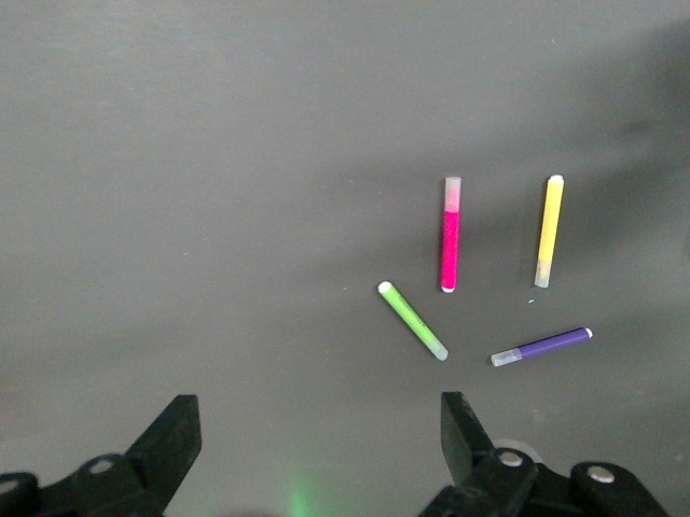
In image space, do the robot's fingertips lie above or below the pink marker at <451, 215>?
Below.

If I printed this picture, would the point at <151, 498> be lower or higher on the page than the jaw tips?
Lower.

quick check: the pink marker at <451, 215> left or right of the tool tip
Right.

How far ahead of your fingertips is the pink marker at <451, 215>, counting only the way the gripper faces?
29 cm.

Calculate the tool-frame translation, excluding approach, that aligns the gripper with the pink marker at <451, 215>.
12 cm right, 9 cm up.

